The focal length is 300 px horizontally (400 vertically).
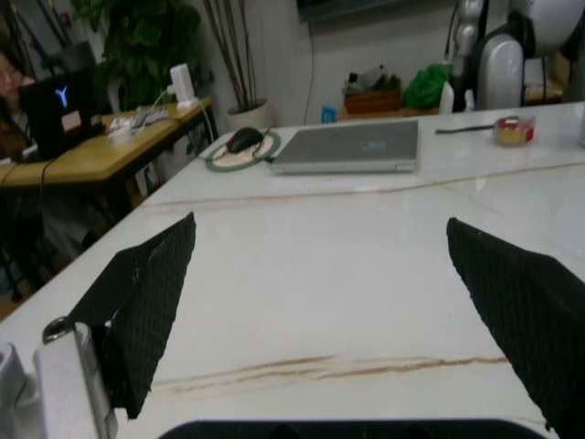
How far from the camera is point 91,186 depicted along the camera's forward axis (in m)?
1.139

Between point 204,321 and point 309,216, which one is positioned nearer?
point 204,321

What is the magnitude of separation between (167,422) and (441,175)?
1.675 ft

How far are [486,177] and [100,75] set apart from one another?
9.221 feet

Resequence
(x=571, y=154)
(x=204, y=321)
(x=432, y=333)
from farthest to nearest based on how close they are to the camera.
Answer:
(x=571, y=154), (x=204, y=321), (x=432, y=333)

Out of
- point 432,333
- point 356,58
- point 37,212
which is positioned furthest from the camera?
point 356,58

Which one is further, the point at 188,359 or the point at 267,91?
the point at 267,91

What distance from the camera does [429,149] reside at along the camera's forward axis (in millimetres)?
609

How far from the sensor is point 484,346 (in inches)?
11.55

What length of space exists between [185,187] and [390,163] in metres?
0.490

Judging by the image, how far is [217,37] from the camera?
89.03 inches

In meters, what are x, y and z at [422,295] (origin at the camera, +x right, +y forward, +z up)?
(0.162, 0.353, -0.069)

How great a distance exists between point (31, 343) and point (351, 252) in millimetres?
484

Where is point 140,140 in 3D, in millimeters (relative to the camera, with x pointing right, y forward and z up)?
(-657, 1309, 265)

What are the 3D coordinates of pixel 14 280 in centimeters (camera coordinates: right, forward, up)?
(-194.2, 207.7, -32.3)

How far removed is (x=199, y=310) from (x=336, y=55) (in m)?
2.228

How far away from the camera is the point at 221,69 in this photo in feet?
9.032

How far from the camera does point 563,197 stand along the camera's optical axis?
42.3 centimetres

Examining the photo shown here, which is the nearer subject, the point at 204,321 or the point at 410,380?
the point at 410,380

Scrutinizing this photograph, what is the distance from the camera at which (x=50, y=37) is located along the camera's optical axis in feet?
9.135

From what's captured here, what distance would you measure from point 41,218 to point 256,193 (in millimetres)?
1739

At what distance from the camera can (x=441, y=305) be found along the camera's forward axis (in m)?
0.338

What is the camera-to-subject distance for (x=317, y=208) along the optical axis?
21.20 inches
